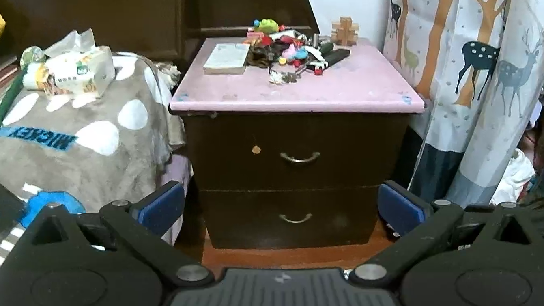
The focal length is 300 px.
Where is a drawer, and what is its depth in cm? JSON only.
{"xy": [233, 150], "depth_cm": 57.9}
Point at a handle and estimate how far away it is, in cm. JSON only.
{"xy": [283, 216], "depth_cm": 69.1}
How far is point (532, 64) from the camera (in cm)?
33.3
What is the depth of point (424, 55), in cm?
54.0
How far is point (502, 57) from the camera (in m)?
0.402
